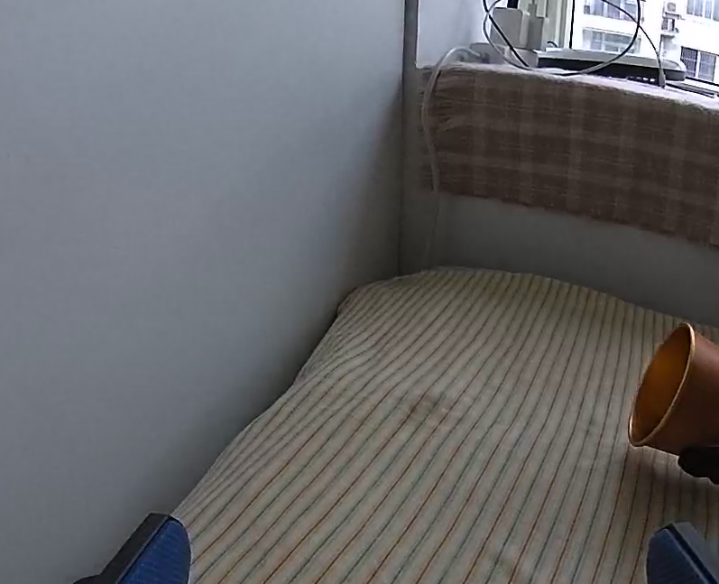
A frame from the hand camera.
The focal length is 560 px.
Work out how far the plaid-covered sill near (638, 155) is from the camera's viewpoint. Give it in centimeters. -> 47.2
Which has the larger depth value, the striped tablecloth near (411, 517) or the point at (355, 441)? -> point at (355, 441)
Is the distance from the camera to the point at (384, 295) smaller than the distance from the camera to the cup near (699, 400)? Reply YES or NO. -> NO
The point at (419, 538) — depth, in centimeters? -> 25.0
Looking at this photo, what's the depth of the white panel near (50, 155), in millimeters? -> 232
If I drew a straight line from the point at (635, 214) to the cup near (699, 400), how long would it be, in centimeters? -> 29.9
